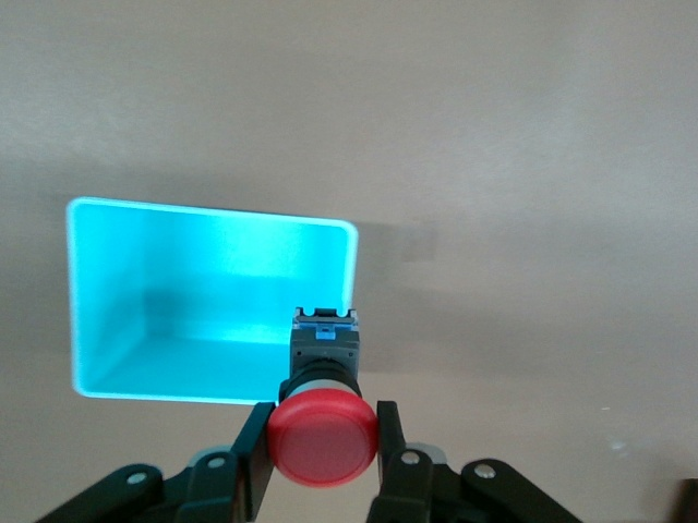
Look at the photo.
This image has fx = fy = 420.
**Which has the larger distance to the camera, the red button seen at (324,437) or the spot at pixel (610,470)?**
The spot at pixel (610,470)

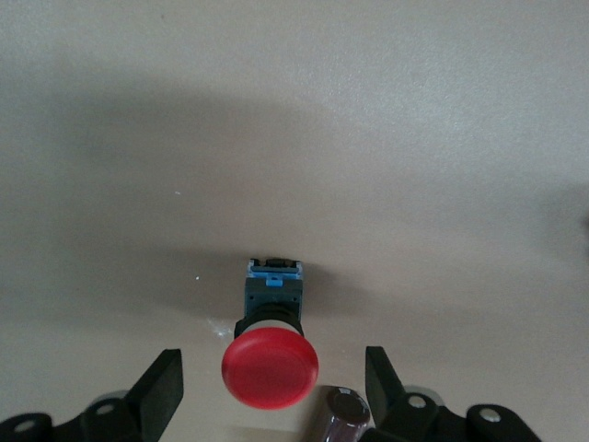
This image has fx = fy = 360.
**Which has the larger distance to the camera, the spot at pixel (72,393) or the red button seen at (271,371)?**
The spot at pixel (72,393)

